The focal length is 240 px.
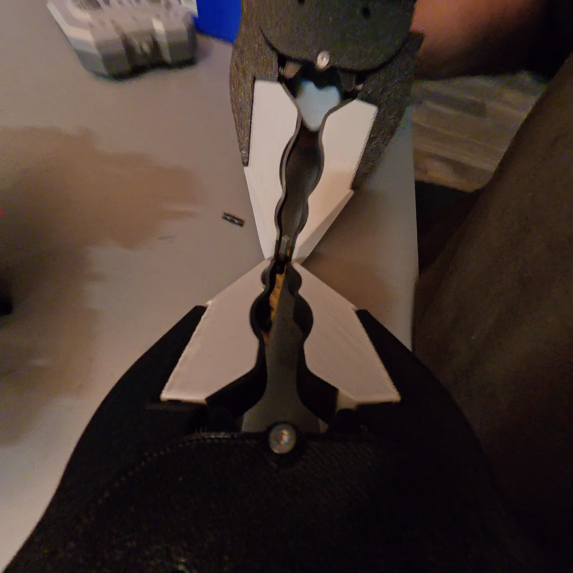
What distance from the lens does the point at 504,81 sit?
1.882 m

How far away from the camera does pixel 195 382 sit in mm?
68

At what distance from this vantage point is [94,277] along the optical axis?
6.07 inches

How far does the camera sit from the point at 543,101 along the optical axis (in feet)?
0.437

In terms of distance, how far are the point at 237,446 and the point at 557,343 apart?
127mm

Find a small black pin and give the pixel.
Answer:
(233, 219)

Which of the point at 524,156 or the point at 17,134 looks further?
the point at 17,134

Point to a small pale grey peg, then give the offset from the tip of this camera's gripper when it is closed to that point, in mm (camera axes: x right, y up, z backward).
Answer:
(284, 245), offset (-1, 12, -3)

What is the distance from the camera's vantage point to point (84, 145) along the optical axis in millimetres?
187

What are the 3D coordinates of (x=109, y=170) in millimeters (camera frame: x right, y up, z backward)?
(-135, 88, -184)

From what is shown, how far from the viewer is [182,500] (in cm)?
4.3

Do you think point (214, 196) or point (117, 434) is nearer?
point (117, 434)

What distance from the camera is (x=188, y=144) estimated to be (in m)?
0.205

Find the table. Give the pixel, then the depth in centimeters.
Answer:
(93, 279), 15.4 centimeters

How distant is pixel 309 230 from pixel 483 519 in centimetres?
12.9

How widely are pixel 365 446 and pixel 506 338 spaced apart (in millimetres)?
106

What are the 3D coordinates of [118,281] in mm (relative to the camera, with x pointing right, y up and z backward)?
(-109, 3, -156)

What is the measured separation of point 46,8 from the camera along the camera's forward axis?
234 mm
